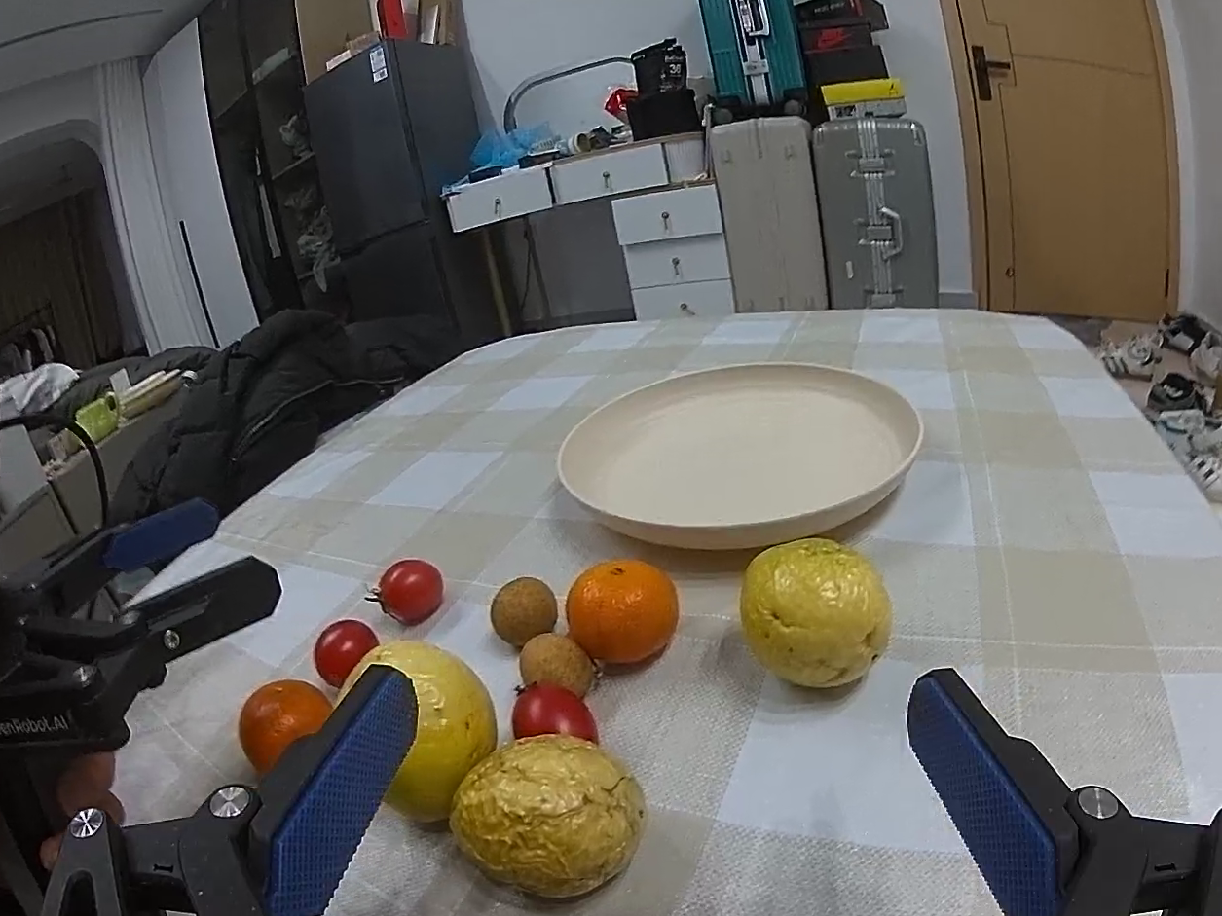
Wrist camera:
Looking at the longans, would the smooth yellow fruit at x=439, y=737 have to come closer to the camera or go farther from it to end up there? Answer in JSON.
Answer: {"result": "farther"}
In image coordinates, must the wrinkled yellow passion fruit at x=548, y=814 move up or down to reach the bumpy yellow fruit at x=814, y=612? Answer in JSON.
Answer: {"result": "up"}
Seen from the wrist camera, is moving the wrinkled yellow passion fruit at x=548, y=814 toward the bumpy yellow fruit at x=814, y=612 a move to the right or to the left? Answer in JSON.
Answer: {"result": "right"}
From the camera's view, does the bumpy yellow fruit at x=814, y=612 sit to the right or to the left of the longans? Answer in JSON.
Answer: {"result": "right"}
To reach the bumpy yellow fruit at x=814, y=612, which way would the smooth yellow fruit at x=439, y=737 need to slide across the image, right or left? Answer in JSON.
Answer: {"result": "right"}
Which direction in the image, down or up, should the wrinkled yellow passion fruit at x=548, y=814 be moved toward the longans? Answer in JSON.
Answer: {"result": "up"}
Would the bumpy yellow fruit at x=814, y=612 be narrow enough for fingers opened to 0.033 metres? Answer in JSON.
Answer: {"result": false}
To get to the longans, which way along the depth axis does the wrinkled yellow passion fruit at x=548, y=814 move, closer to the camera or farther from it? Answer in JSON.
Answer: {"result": "farther"}
